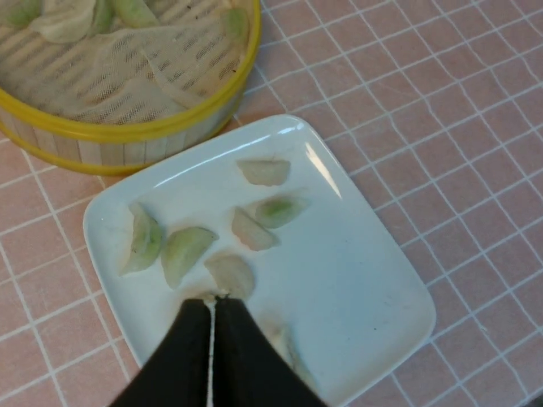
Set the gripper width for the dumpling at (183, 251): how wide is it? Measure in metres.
About 0.030 m.
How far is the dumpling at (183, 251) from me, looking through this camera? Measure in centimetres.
About 40.9 cm.
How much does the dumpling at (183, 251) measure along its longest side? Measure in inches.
About 1.9 in.
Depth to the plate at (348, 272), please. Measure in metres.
About 0.439 m.
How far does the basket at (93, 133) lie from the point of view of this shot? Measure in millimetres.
About 383 mm.
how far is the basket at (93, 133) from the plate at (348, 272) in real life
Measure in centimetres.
About 24.1 cm.
